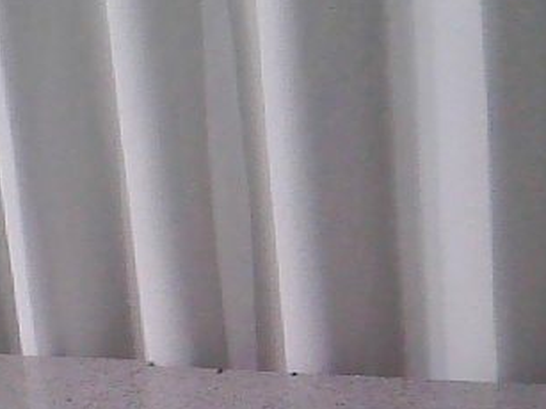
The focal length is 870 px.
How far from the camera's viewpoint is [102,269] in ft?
2.572

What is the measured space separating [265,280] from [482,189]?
20.1 centimetres

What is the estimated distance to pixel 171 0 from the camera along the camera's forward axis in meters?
0.713

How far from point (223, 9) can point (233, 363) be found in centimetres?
30.3

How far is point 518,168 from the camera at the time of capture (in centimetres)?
63.8

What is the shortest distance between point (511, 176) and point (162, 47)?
0.292 metres

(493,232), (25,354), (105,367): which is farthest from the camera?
(25,354)

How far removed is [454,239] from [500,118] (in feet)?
0.312

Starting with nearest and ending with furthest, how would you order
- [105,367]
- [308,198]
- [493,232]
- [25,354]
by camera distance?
[493,232]
[308,198]
[105,367]
[25,354]

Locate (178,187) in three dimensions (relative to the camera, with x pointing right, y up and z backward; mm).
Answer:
(-80, 14, -737)

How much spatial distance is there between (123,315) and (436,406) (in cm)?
31.1

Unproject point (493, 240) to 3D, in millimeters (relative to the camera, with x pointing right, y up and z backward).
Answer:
(158, -27, -645)

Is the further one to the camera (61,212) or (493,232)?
(61,212)

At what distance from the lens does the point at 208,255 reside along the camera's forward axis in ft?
2.460

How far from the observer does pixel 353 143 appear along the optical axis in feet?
2.248

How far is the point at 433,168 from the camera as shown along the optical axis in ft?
2.186

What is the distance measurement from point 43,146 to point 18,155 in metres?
0.024

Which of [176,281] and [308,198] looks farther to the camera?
[176,281]

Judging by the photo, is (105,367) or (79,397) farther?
(105,367)

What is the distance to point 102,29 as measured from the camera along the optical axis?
751 millimetres

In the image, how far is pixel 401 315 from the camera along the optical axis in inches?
27.71

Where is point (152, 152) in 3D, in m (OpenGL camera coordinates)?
(-0.102, 0.044, -0.734)

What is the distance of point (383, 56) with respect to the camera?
0.673 m
